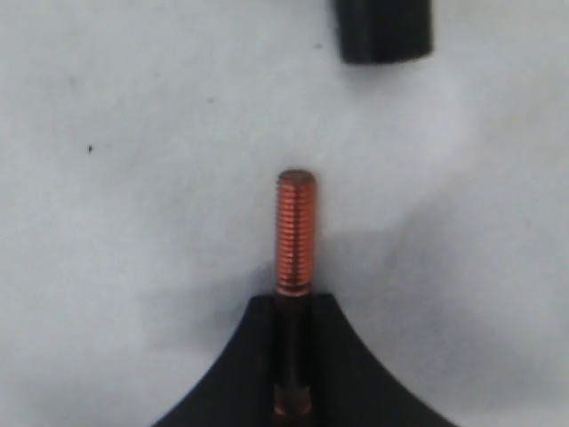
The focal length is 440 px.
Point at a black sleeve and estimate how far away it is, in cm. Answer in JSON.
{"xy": [383, 31], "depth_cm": 7.9}
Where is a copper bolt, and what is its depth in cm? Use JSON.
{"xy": [295, 233], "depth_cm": 10.1}
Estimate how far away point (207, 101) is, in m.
0.101
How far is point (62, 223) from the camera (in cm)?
11.5
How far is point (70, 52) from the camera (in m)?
0.097
